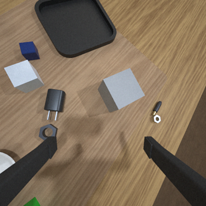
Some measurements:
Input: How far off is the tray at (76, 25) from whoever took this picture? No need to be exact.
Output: 24 cm
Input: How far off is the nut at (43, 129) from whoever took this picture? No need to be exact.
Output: 18 cm
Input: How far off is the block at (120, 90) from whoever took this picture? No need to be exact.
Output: 17 cm
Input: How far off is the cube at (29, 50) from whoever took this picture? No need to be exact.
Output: 19 cm
